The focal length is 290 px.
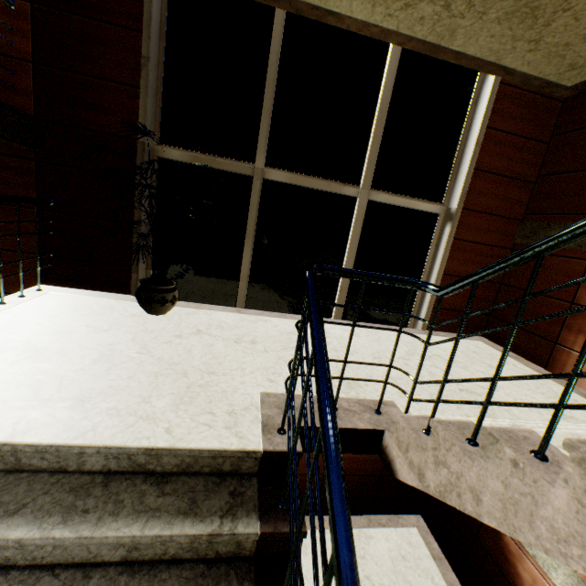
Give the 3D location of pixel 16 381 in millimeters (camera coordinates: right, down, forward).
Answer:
(-1662, 530, 1758)

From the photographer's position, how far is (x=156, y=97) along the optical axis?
324cm

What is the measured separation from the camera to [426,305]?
4250mm

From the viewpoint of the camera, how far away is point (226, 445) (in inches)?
61.4

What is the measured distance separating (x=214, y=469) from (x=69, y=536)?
2.05ft

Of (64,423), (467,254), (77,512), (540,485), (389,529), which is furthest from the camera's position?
(389,529)

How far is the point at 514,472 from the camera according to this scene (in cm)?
107

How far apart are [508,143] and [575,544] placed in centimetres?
444

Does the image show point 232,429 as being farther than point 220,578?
Yes

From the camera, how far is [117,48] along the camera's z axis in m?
2.95

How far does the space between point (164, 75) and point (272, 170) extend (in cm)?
151

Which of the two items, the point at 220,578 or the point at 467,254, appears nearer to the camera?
the point at 220,578

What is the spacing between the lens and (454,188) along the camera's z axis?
3.96 metres

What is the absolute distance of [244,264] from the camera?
3.81 meters

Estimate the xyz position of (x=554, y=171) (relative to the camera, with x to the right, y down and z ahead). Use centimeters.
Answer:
(335, -156, 376)

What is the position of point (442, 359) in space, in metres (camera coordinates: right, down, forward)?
(1.69, 0.75, 3.31)

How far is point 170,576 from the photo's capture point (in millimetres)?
1260

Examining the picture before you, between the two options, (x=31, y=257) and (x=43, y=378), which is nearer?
(x=43, y=378)

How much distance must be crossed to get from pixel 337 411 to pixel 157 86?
3761mm

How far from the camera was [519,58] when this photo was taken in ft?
10.4

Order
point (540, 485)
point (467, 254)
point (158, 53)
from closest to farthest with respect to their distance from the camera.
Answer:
1. point (540, 485)
2. point (158, 53)
3. point (467, 254)

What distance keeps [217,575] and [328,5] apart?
14.6ft

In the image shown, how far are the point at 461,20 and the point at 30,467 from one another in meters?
4.68
